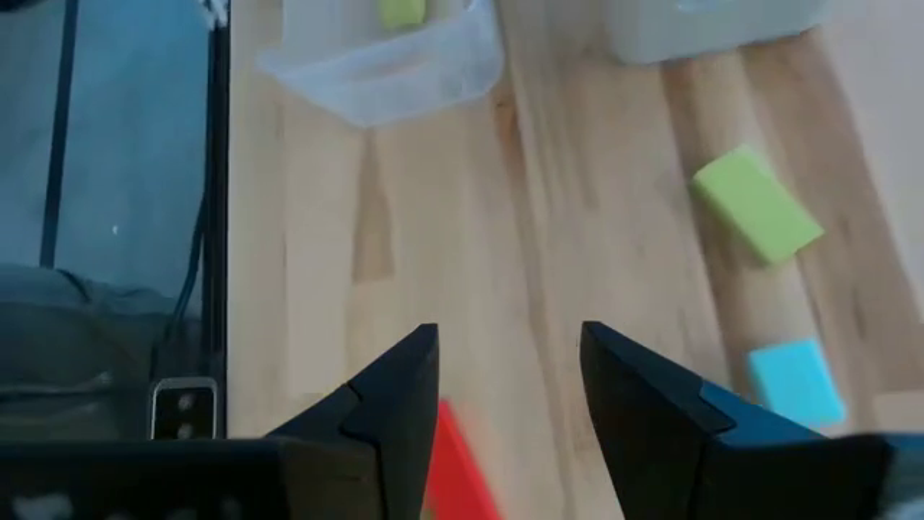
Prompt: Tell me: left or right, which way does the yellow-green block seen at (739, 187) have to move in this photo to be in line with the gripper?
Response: Left

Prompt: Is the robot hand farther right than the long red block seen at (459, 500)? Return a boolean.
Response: True

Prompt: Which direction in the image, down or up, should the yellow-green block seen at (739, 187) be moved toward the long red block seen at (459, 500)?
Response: Down

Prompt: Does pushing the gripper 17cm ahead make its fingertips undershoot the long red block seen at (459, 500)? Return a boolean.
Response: False

